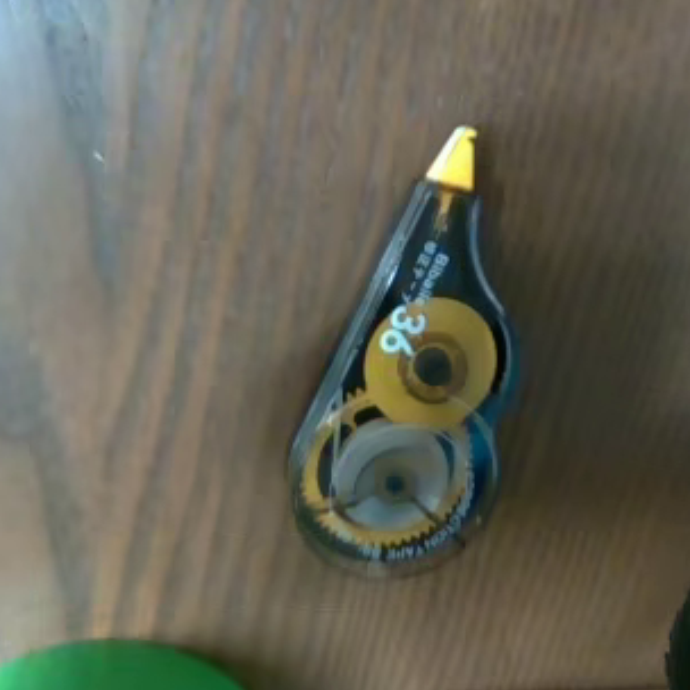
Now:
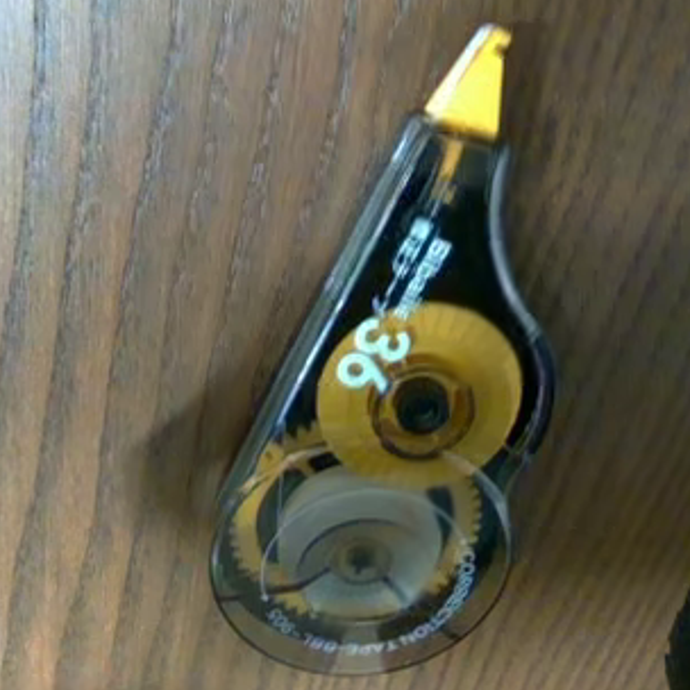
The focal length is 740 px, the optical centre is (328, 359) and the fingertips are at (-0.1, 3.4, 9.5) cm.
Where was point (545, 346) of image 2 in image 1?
[509, 327]
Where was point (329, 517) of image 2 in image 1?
[374, 447]
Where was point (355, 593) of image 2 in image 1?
[392, 511]
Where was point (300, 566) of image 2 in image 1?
[355, 488]
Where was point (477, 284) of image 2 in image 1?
[465, 284]
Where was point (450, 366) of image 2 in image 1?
[450, 339]
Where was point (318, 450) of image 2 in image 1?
[365, 404]
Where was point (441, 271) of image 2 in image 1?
[442, 275]
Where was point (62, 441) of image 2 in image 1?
[178, 415]
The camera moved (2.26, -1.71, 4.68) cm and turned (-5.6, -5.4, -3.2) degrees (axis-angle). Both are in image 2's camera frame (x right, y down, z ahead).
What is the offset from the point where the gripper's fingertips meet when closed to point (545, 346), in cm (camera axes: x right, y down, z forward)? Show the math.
Match in image 1: (509, 327)
Lens distortion: small
With the camera's turn undone = (509, 327) rotated by (5.6, 5.4, 3.2) degrees = (590, 265)
Shift in y = 265 - 346 = -81 px
Pixels from centre = 265 - 359 = -94 px
Depth = (focal length * move down - pixels from centre * move ahead) / shift = (740 * (-1.71) - (-94) * 4.68) / (-81) = (-1265.4 - (-439.92)) / (-81) = -825.48 / (-81) = 10.2 cm
Right of the camera = (x - centre x) * depth / focal length = (545 - 328) * 10.2 / 740 = 3.0 cm
Down from the camera = (y - centre y) * depth / focal length = (346 - 359) * 10.2 / 740 = -0.2 cm
From the fingertips = (right, down, depth) - fingertips = (3.0, -0.2, 10.2) - (-0.1, 3.4, 9.5) = (3.1, -3.6, 0.7) cm
Between the fingers? no
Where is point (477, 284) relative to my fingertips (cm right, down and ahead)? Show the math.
Match in image 1: (465, 284)
Lens distortion: small
With the camera's turn undone = (465, 284) rotated by (5.6, 5.4, 3.2) degrees = (547, 217)
Shift in x = 547 - 477 = 70 px
Pixels from centre = 547 - 328 = 219 px
Depth = (focal length * move right - pixels from centre * move ahead) / shift = (740 * 2.26 - 219 * 4.68) / 70 = (1672.4 - 1024.92) / 70 = 647.48 / 70 = 9.2 cm
Right of the camera = (x - centre x) * depth / focal length = (477 - 328) * 9.2 / 740 = 1.9 cm
Down from the camera = (y - centre y) * depth / focal length = (284 - 359) * 9.2 / 740 = -0.9 cm
From the fingertips = (right, down, depth) - fingertips = (1.9, -0.9, 9.2) - (-0.1, 3.4, 9.5) = (2.0, -4.3, -0.3) cm
Between the fingers? no
